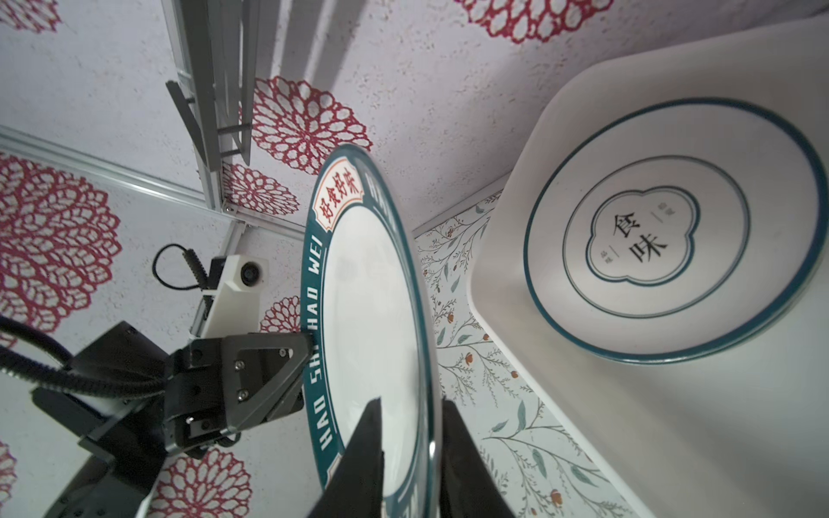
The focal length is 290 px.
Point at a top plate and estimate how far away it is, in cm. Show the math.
Pixel: (675, 240)
Edge pixels: (675, 101), (675, 360)
Apparent span = 360 - 101 = 259 px
Actual span ≈ 16.8 cm
Depth = focal length * actual span / apparent span = 290 * 16.8 / 259 = 18.8 cm
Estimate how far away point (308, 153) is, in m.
0.507
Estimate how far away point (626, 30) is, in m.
0.274
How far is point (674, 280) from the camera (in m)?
0.193
